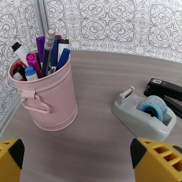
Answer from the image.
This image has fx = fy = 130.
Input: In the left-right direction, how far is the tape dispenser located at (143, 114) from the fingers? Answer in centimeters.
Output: Right: 10.6 cm.
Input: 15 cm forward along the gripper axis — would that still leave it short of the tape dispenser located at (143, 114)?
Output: No.
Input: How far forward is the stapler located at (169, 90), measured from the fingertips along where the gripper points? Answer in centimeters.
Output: Roughly 11.3 cm.
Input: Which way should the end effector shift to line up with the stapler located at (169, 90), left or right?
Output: Right.
